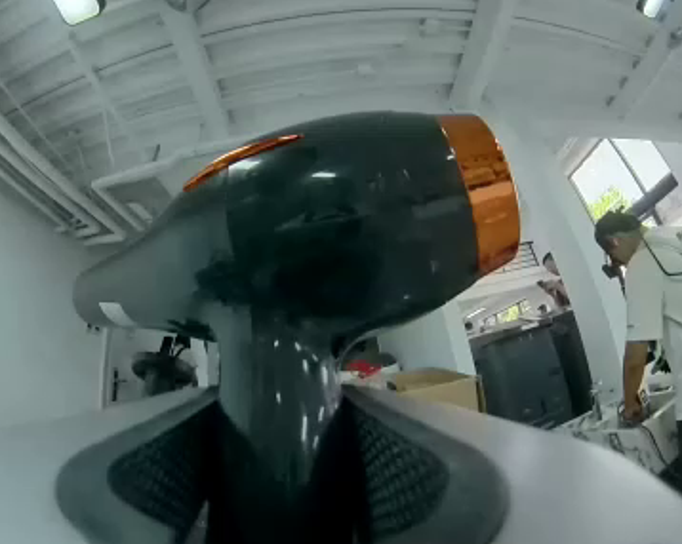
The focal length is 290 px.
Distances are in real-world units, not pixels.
- Euclidean the spot at pixel column 404, row 219–the spot at pixel column 322, row 345: 49 millimetres
- the spot at pixel column 288, row 67 distance from viewpoint: 1450 millimetres
- the spot at pixel column 458, row 324 range from camera: 1525 millimetres
- which farther the spot at pixel column 404, row 219 or the spot at pixel column 181, row 33: The spot at pixel column 181, row 33
